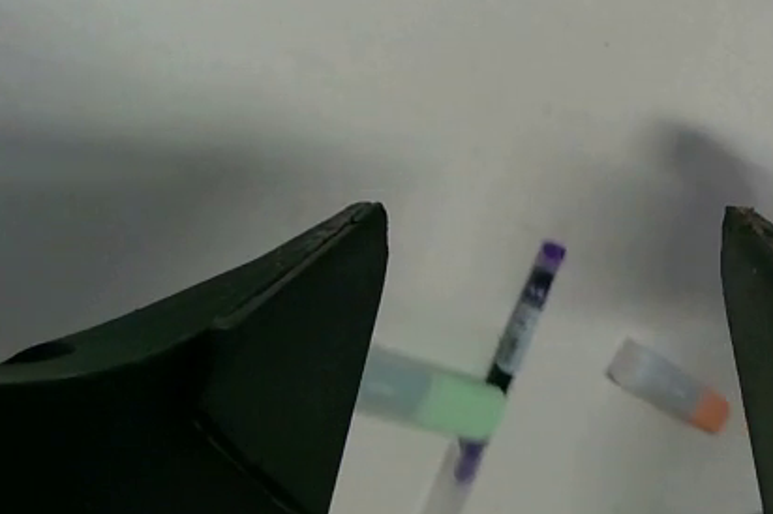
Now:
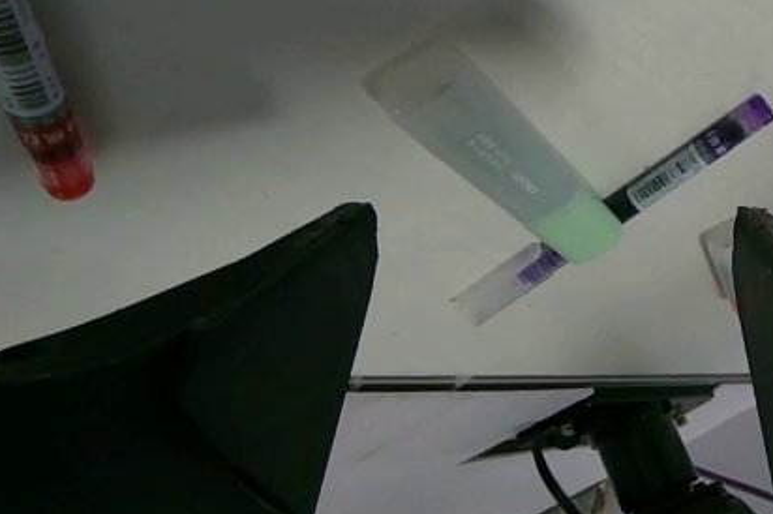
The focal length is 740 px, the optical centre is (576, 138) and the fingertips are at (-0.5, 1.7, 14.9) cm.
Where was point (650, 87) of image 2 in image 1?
[446, 277]
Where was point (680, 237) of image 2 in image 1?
[585, 383]
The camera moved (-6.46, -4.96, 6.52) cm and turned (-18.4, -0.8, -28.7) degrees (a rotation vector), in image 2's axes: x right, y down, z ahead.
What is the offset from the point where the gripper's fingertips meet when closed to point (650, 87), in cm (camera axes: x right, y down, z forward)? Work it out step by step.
In image 1: (446, 277)
Lens distortion: small
Without the rotation = (446, 277) rotated by (18.4, 0.8, 28.7) degrees = (464, -31)
Parallax in x = 464 - 650 = -186 px
Pixels from centre = 464 - 576 = -112 px
Depth = (focal length * move right - pixels from centre * move ahead) / parallax = (740 * (-6.46) - (-112) * 6.52) / (-186) = (-4780.4 - (-730.24)) / (-186) = -4050.16 / (-186) = 21.8 cm
Right of the camera = (x - centre x) * depth / focal length = (650 - 576) * 21.8 / 740 = 2.2 cm
Down from the camera = (y - centre y) * depth / focal length = (87 - 138) * 21.8 / 740 = -1.5 cm
From the fingertips = (right, down, depth) - fingertips = (2.2, -1.5, 21.8) - (-0.5, 1.7, 14.9) = (2.7, -3.2, 6.9) cm
Between the fingers? no
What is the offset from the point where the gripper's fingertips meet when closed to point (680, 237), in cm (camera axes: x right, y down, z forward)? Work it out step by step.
In image 1: (585, 383)
Lens distortion: small
Without the rotation = (585, 383) rotated by (18.4, 0.8, 28.7) degrees = (538, 125)
Parallax in x = 538 - 680 = -142 px
Pixels from centre = 538 - 576 = -38 px
Depth = (focal length * move right - pixels from centre * move ahead) / parallax = (740 * (-6.46) - (-38) * 6.52) / (-142) = (-4780.4 - (-247.76)) / (-142) = -4532.64 / (-142) = 31.9 cm
Right of the camera = (x - centre x) * depth / focal length = (680 - 576) * 31.9 / 740 = 4.5 cm
Down from the camera = (y - centre y) * depth / focal length = (237 - 138) * 31.9 / 740 = 4.3 cm
From the fingertips = (right, down, depth) - fingertips = (4.5, 4.3, 31.9) - (-0.5, 1.7, 14.9) = (5.0, 2.6, 17.0) cm
Between the fingers? no
